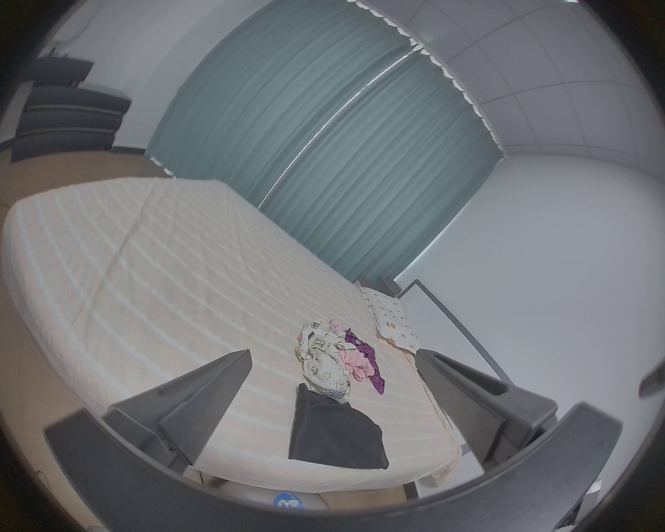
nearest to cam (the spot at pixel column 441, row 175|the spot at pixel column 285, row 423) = the spot at pixel column 285, row 423
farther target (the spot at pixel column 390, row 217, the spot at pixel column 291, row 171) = the spot at pixel column 390, row 217
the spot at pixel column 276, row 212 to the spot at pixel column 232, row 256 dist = 1.12 m
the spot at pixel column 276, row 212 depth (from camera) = 1.69 m
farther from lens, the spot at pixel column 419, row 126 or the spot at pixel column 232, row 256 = the spot at pixel column 419, row 126
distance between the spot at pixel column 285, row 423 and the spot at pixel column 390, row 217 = 1.86 m
